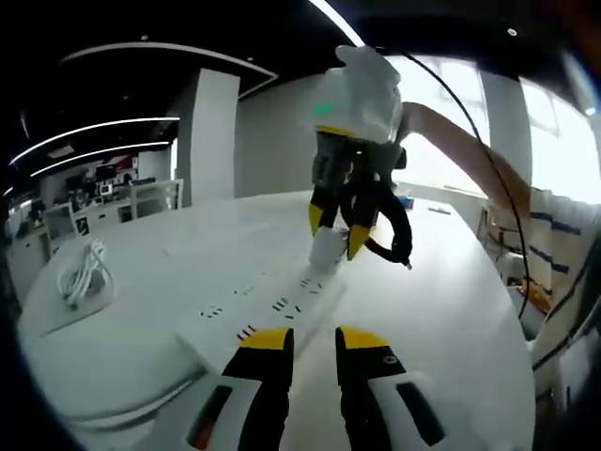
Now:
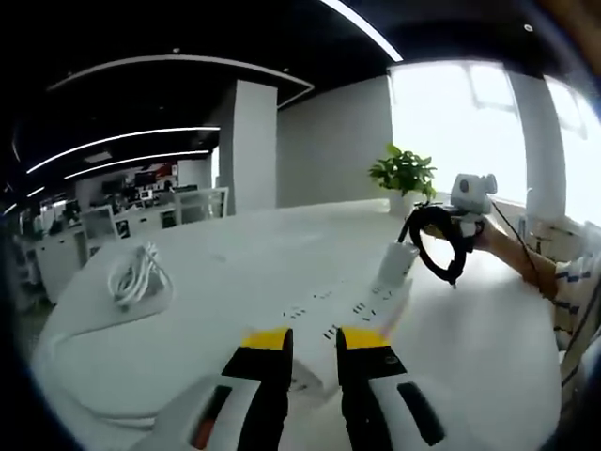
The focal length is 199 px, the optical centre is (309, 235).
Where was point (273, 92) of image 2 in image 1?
[236, 81]
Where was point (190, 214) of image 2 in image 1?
[146, 208]
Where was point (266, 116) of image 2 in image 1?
[226, 107]
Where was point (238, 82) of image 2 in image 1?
[202, 70]
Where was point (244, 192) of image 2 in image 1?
[202, 183]
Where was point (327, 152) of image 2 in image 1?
[286, 142]
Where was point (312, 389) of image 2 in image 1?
hidden
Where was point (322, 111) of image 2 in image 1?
[284, 101]
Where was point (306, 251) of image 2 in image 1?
[260, 240]
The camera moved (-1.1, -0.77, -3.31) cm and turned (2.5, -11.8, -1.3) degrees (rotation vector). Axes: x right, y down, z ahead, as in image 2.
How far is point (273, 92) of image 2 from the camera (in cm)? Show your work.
Match in image 1: (236, 81)
Lens distortion: too large to triangulate
Depth ≈ 262.9 cm
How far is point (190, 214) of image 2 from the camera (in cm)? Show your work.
Match in image 1: (146, 208)
Lens distortion: too large to triangulate
Depth ≈ 129.8 cm
